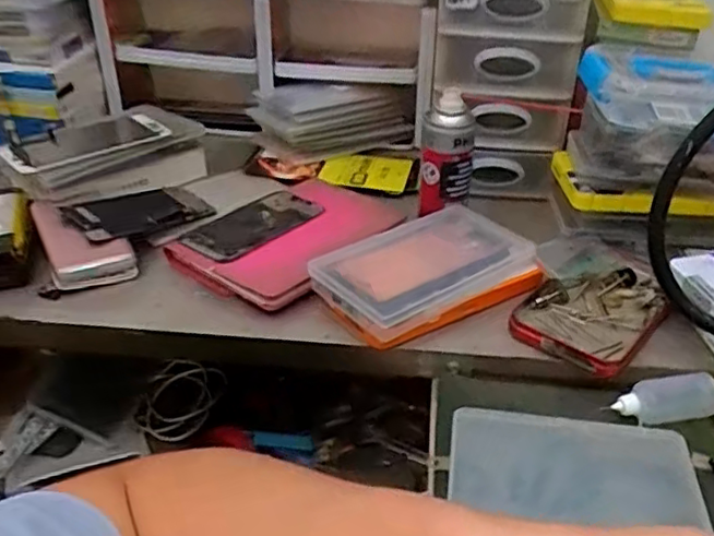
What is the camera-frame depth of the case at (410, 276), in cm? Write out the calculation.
Opposite edges: (333, 314), (525, 238)
Physical size across the line of sight ≈ 19.0 cm
Size in pixels = √((525 - 333)² + (314 - 238)²) = 206 px
Focal length ≈ 680 px
Distance = focal length × physical size / size in pixels = 680 × 19.0 / 206 = 62.7 cm
